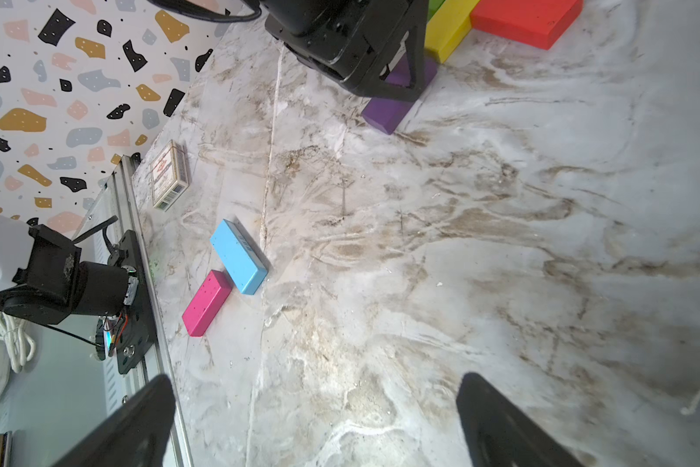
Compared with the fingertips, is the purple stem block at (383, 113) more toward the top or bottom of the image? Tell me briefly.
The purple stem block at (383, 113) is nearer the top of the image than the fingertips.
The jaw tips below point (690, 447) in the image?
No.
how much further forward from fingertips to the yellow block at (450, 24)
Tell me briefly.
8.2in forward.
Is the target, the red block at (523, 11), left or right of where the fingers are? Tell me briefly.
My answer: right.
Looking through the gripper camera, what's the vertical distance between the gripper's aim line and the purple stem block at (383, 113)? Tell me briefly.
Estimate: 2.1in up.
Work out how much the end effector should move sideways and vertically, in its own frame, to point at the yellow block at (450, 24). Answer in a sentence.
It's 4.0in right and 4.5in up.
